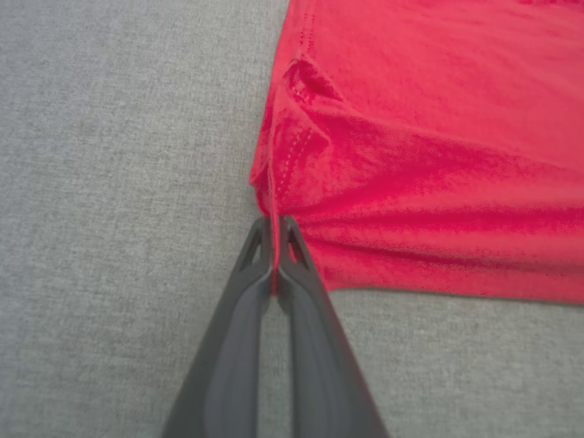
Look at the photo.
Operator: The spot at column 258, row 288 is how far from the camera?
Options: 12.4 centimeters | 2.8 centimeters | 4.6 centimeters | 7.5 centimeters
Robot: 7.5 centimeters
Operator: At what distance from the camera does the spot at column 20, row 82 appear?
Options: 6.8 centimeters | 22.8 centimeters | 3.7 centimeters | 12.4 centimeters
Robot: 12.4 centimeters
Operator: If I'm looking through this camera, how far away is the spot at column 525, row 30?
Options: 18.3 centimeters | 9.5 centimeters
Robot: 18.3 centimeters
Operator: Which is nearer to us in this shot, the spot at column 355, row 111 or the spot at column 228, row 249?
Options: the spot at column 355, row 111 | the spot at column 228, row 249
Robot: the spot at column 228, row 249
